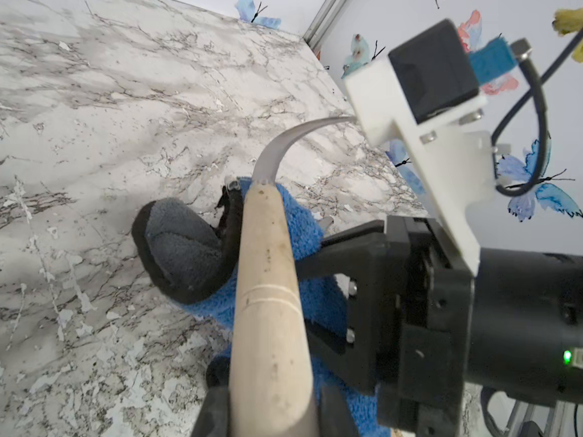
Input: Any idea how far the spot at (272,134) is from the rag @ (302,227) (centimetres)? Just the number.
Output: 32.9
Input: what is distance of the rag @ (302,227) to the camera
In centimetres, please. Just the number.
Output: 17.1
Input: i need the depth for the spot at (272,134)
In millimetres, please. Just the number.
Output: 477
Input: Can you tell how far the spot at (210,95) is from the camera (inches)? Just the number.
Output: 17.3
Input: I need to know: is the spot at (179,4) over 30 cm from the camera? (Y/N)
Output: Y.
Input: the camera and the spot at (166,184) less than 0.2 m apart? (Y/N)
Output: N.
